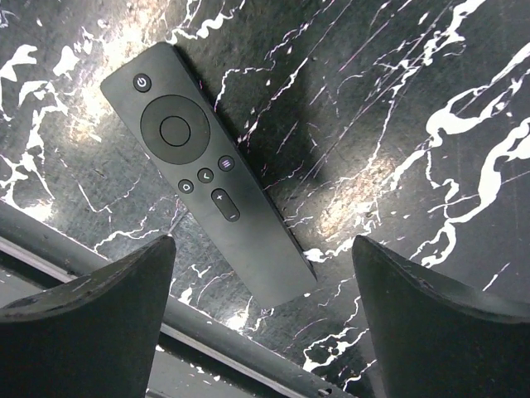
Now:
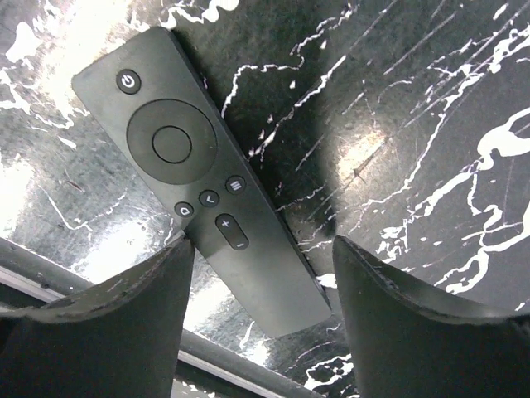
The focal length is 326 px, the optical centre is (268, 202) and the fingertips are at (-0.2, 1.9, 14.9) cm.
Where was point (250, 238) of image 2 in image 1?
[241, 211]
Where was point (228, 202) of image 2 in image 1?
[221, 178]
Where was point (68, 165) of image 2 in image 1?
[94, 156]
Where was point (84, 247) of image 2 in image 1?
[105, 228]
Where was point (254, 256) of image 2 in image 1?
[246, 228]
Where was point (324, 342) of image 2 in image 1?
[317, 319]
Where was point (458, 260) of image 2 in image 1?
[428, 232]
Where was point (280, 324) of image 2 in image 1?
[272, 295]
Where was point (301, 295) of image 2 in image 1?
[289, 266]
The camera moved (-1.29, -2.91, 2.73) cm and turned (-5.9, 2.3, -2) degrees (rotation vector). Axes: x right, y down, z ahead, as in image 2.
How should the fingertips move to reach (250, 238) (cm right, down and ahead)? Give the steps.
Same point in image 1: (241, 211)
Lens distortion: small
With the camera's turn undone = (241, 211) rotated by (5.9, -2.3, 2) degrees = (228, 176)
Parallax in y = 176 - 238 = -62 px
Pixels from centre = 176 - 202 = -26 px
Depth = (focal length × move down - pixels from centre × move ahead) / parallax = (326 × (-2.91) - (-26) × 2.73) / (-62) = (-948.66 - (-70.98)) / (-62) = -877.68 / (-62) = 14.2 cm
Right of the camera = (x - centre x) × depth / focal length = (250 - 268) × 14.2 / 326 = -0.8 cm
Down from the camera = (y - centre y) × depth / focal length = (238 - 202) × 14.2 / 326 = 1.6 cm
Offset = (right, down, depth) - fingertips = (-0.8, 1.6, 14.2) - (-0.2, 1.9, 14.9) = (-0.6, -0.3, -0.7) cm
If I closed now, would that point be between the fingertips? yes
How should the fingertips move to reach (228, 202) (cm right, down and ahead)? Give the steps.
Same point in image 1: (221, 178)
Lens distortion: small
With the camera's turn undone = (221, 178) rotated by (5.9, -2.3, 2) degrees = (208, 142)
Parallax in y = 142 - 202 = -60 px
Pixels from centre = 142 - 202 = -60 px
Depth = (focal length × move down - pixels from centre × move ahead) / parallax = (326 × (-2.91) - (-60) × 2.73) / (-60) = (-948.66 - (-163.8)) / (-60) = -784.86 / (-60) = 13.1 cm
Right of the camera = (x - centre x) × depth / focal length = (228 - 268) × 13.1 / 326 = -1.6 cm
Down from the camera = (y - centre y) × depth / focal length = (202 - 202) × 13.1 / 326 = 0.0 cm
Offset = (right, down, depth) - fingertips = (-1.6, 0.0, 13.1) - (-0.2, 1.9, 14.9) = (-1.4, -1.9, -1.8) cm
If I closed now, would that point be between the fingertips? no
